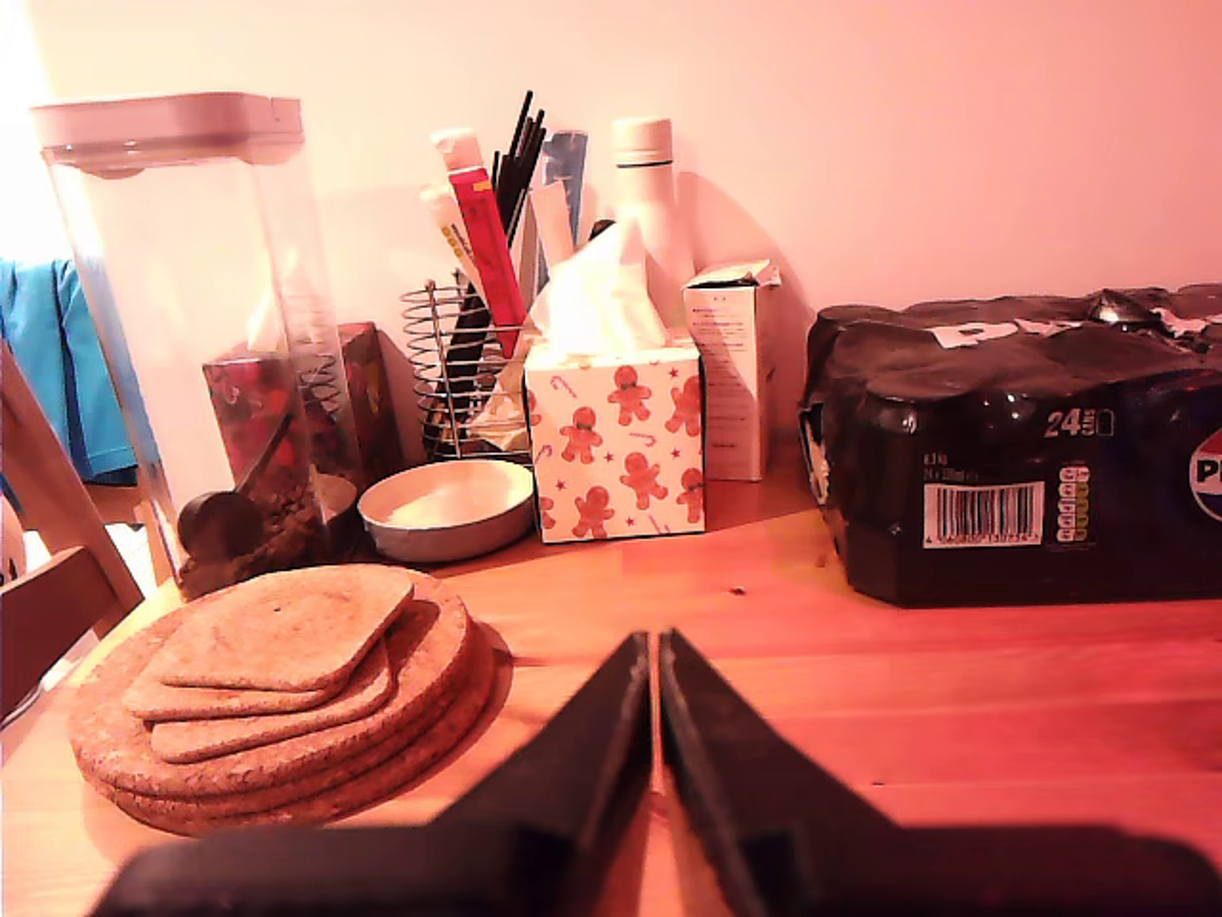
Of the right or left border of the picture, which does the black shrink-wrapped Pepsi multipack sit nearer to?
Answer:
right
Which way should the black shrink-wrapped Pepsi multipack be pushed to move it toward the middle of the photo, right or left?
Answer:
left
